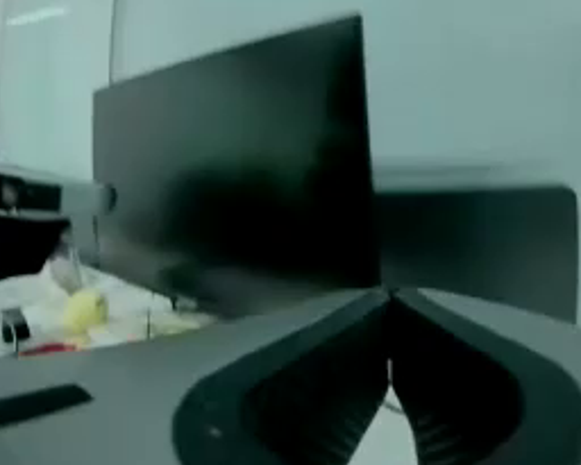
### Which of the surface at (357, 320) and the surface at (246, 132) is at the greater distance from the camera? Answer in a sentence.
Of the surface at (357, 320) and the surface at (246, 132), the one with the larger depth is the surface at (246, 132).

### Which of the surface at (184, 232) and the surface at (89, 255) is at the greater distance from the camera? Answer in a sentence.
Of the surface at (184, 232) and the surface at (89, 255), the one with the larger depth is the surface at (89, 255).

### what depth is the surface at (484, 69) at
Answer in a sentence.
The surface at (484, 69) has a depth from the camera of 39.6cm.

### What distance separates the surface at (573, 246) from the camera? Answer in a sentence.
Relative to the camera, the surface at (573, 246) sits at a depth of 36.1cm.

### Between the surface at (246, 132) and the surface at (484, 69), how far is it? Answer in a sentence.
Between the surface at (484, 69) and the surface at (246, 132), the distance is 35.1cm.

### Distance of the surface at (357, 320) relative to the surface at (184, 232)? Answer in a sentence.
Measured point to point, the surface at (184, 232) and the surface at (357, 320) are 48.4cm apart.

